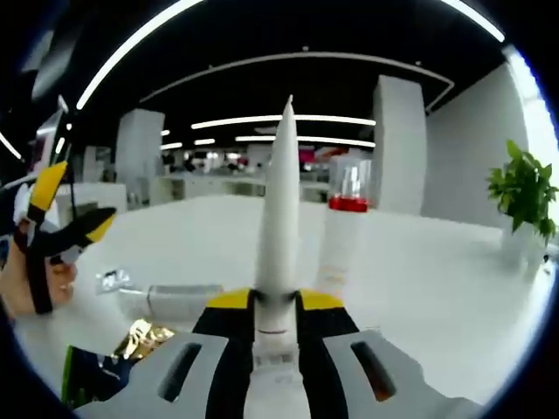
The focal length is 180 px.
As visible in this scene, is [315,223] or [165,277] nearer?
[165,277]

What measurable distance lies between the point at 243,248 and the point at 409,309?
317mm

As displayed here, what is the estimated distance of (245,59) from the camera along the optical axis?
6.952ft

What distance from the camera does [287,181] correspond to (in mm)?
96

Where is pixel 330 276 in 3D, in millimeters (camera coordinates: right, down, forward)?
(51, 64, 164)

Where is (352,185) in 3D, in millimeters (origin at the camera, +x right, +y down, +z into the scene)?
(67, -22, 155)

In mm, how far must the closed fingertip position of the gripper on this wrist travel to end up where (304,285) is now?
135

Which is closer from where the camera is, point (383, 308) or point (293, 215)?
point (293, 215)

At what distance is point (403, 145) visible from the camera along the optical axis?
2092mm

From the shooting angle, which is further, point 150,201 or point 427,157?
point 150,201

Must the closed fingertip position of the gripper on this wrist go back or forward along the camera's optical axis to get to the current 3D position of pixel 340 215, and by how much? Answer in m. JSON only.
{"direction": "forward", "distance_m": 0.026}

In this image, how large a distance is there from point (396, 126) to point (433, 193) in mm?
1275

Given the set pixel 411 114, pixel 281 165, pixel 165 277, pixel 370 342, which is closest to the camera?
pixel 370 342

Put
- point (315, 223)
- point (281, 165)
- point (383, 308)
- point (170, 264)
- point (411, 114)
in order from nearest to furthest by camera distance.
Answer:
point (281, 165)
point (383, 308)
point (170, 264)
point (315, 223)
point (411, 114)

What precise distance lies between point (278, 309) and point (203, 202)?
34.68 inches

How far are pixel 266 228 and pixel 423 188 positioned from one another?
9.611ft

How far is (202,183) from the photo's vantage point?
274.2 centimetres

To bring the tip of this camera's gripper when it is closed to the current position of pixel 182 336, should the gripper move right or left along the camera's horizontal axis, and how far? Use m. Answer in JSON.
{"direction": "left", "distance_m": 0.049}

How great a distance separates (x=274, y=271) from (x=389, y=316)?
178 mm

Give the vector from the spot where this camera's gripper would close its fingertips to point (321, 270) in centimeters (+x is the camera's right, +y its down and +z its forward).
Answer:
(3.2, 0.3, 4.1)

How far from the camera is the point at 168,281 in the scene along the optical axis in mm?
216

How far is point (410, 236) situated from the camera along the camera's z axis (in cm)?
48.1

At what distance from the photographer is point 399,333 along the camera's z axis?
13.5cm

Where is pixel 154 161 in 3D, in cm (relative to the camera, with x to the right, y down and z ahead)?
(-269.3, -107.1, 333.0)

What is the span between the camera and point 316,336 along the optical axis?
6.2 centimetres

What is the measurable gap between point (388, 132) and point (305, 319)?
2841 mm

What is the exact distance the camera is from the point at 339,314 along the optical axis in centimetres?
7.7
